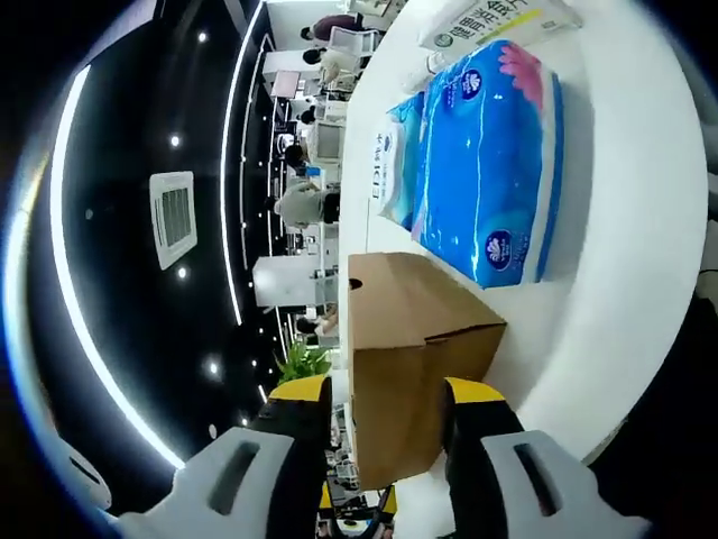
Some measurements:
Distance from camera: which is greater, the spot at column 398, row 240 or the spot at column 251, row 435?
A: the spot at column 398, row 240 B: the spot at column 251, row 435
A
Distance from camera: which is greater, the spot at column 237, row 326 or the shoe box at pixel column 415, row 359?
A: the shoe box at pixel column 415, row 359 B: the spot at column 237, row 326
B
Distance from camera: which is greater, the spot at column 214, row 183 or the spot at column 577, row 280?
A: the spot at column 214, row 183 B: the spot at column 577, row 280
A
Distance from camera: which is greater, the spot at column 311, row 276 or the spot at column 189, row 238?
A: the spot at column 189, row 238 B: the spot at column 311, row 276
B
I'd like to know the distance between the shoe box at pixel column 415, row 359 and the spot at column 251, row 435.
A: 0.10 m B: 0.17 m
A
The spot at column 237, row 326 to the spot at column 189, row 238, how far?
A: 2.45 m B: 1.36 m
A
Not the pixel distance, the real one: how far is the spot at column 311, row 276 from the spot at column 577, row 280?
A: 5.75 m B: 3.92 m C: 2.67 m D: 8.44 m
A
